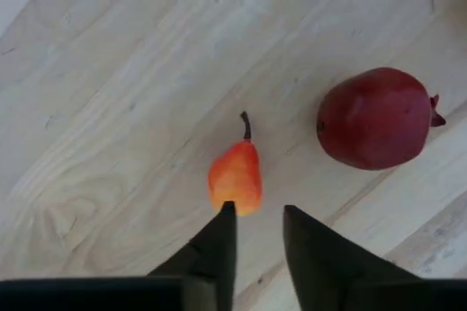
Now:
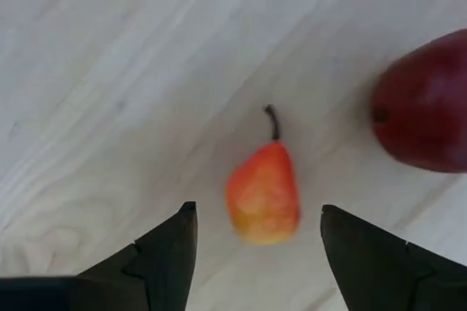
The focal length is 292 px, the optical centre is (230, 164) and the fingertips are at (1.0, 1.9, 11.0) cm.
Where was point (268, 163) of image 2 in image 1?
[240, 157]
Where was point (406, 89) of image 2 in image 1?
[337, 109]
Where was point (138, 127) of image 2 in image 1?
[143, 124]
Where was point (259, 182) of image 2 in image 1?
[233, 170]
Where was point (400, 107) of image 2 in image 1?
[332, 121]
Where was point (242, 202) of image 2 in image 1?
[219, 184]
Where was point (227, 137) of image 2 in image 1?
[211, 134]
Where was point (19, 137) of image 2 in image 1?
[52, 128]
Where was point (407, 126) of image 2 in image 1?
[335, 135]
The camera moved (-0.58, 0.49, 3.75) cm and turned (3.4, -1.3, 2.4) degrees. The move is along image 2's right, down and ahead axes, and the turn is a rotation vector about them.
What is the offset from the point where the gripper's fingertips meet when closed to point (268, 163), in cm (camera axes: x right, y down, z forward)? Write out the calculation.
In image 1: (240, 157)
Lens distortion: small
With the camera's turn undone = (240, 157) rotated by (-3.4, 1.3, -2.4) degrees = (247, 174)
Shift in x = 247 − 268 = -21 px
Pixels from centre = 247 − 230 = 17 px
Depth = (focal length × move right − pixels from centre × move ahead) / shift = (292 × (-0.58) − 17 × 3.75) / (-21) = (-169.36 − 63.75) / (-21) = -233.11 / (-21) = 11.1 cm
Right of the camera = (x − centre x) × depth / focal length = (268 − 230) × 11.1 / 292 = 1.4 cm
Down from the camera = (y − centre y) × depth / focal length = (163 − 164) × 11.1 / 292 = 0.0 cm
From the fingertips = (right, down, depth) − fingertips = (1.4, 0.0, 11.1) − (1.0, 1.9, 11.0) = (0.4, -1.9, 0.1) cm
Would closing now pinch that exact spot? maybe
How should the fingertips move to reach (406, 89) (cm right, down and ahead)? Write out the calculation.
In image 1: (337, 109)
Lens distortion: small
With the camera's turn undone = (337, 109) rotated by (-3.4, 1.3, -2.4) degrees = (341, 122)
Shift in x = 341 − 406 = -65 px
Pixels from centre = 341 − 230 = 111 px
Depth = (focal length × move right − pixels from centre × move ahead) / shift = (292 × (-0.58) − 111 × 3.75) / (-65) = (-169.36 − 416.25) / (-65) = -585.61 / (-65) = 9.0 cm
Right of the camera = (x − centre x) × depth / focal length = (406 − 230) × 9.0 / 292 = 5.4 cm
Down from the camera = (y − centre y) × depth / focal length = (89 − 164) × 9.0 / 292 = -2.3 cm
From the fingertips = (right, down, depth) − fingertips = (5.4, -2.3, 9.0) − (1.0, 1.9, 11.0) = (4.4, -4.2, -2.0) cm
Would closing now pinch that exact spot? no
